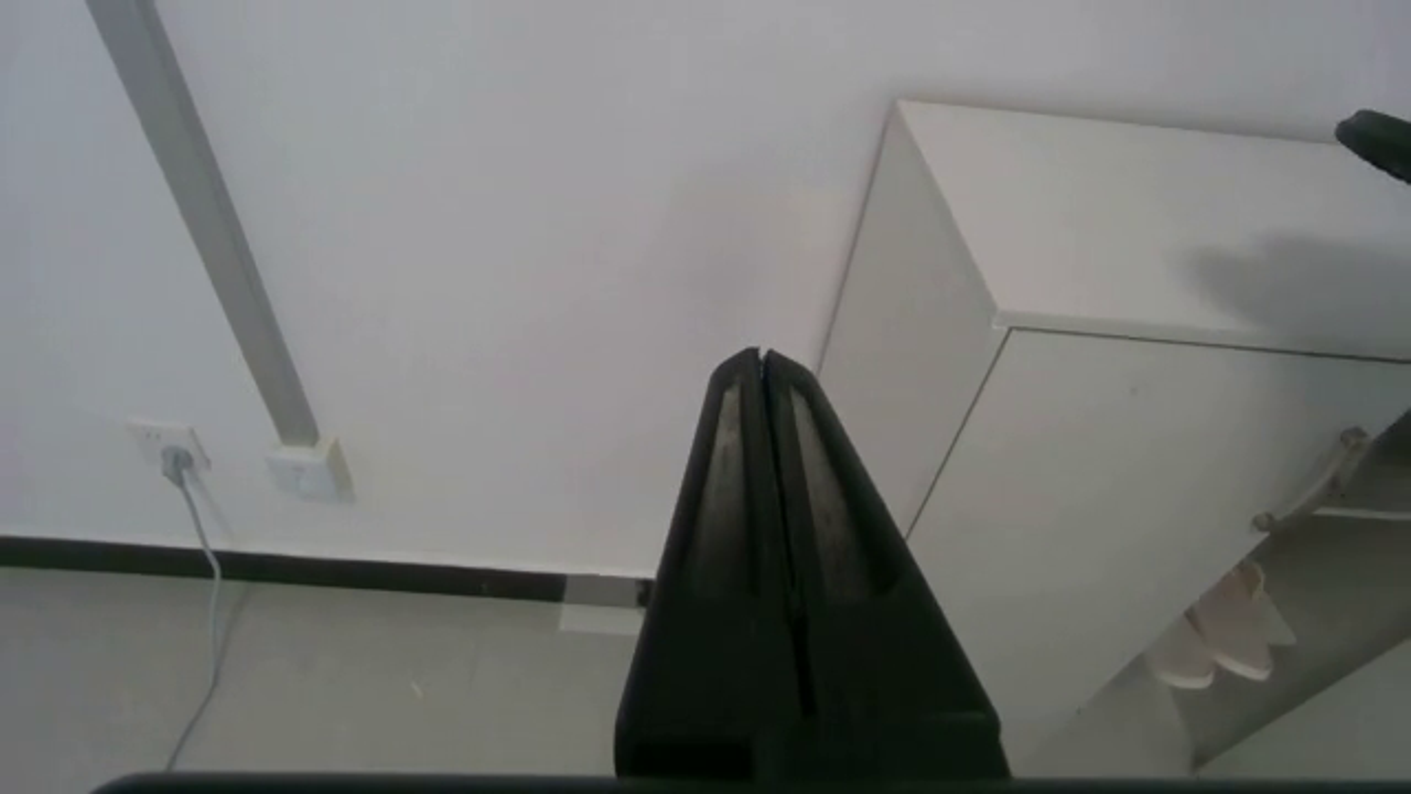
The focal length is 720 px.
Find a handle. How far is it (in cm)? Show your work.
Location: (1326, 488)
Edge pixels: (1271, 532), (1368, 438)
Apparent size = √((1368 - 1271)² + (532 - 438)²) = 135 px
Actual size ≈ 6.9 cm
Depth = focal length × actual size / apparent size = 720 × 6.9 / 135 = 36.8 cm
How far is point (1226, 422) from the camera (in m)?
0.32
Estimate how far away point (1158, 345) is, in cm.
29.1
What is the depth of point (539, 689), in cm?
79.0
